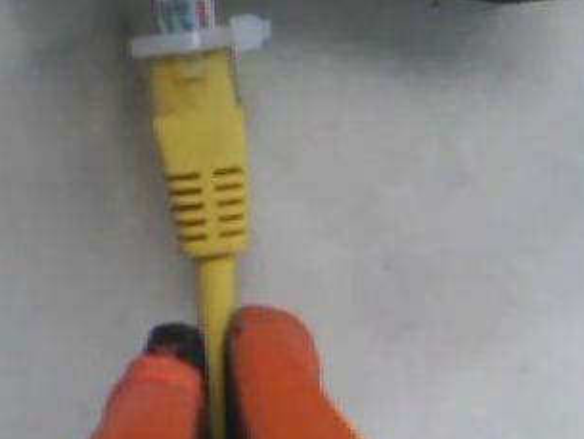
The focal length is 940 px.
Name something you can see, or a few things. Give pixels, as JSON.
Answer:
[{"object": "yellow ethernet cable", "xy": [215, 286]}]

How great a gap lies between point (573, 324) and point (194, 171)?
7.6 centimetres

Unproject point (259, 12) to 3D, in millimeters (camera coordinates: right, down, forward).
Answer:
(-5, -30, 137)

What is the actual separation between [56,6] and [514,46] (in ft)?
0.232

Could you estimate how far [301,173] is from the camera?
0.142 meters

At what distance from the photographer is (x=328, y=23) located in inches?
5.52

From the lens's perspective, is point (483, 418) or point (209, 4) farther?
point (483, 418)

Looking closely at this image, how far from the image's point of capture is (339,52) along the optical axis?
0.464ft

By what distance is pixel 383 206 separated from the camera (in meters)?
0.147

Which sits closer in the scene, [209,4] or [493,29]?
[209,4]

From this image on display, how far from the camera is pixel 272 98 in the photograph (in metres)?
0.139

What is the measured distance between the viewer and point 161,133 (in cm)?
11.1

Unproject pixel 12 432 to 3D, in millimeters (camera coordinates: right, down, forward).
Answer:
(-40, 30, 135)

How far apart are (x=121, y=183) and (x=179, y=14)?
35 millimetres

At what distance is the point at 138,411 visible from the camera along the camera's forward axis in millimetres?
94

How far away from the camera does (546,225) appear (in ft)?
0.508

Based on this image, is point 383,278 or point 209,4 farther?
point 383,278
